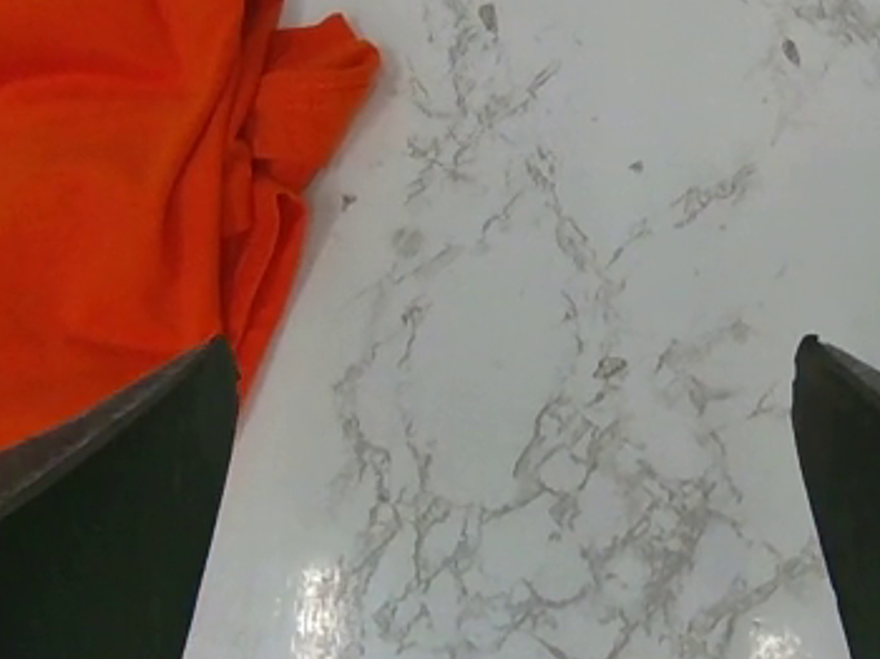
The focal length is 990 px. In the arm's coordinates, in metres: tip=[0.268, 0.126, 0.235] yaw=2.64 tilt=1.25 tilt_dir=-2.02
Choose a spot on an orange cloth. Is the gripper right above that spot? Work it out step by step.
Orange cloth: pixel (56, 167)
Spot straight below the gripper: (611, 512)
Offset right in the picture: about -0.211 m
Offset up in the picture: about 0.131 m
Picture right, in the arm's axes = (cos(yaw), sin(yaw)) = (cos(2.64), sin(2.64)) = (-0.877, 0.481)
Picture up, in the arm's axes = (-sin(yaw), cos(yaw)) = (-0.481, -0.877)
Move = offset right * picture right + offset up * picture up = -0.211 * (-0.877, 0.481) + 0.131 * (-0.481, -0.877) = (0.122, -0.216) m
Goal = tip + move = (0.268, 0.126) + (0.122, -0.216) = (0.390, -0.090) m
Distance to move = sqrt(0.122^2 + (-0.216)^2) = 0.248 m
Lined up (within 0.02 m)? 0.248 >= 0.02, so no
